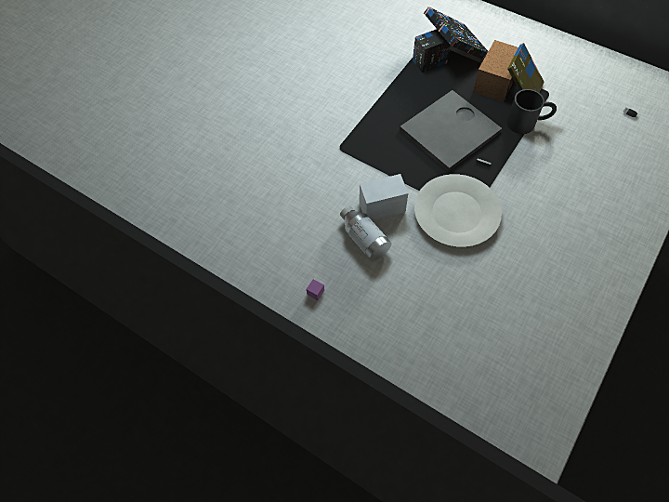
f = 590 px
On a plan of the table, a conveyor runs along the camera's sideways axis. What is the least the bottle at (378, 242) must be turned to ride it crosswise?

33 degrees

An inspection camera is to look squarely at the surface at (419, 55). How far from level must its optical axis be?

1 degree

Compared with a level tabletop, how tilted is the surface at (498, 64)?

0 degrees

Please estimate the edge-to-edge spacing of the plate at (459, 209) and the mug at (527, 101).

0.18 metres

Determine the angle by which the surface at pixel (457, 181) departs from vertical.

78 degrees

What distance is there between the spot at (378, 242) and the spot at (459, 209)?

0.21 metres

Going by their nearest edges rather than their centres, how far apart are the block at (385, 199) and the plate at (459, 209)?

0.02 metres

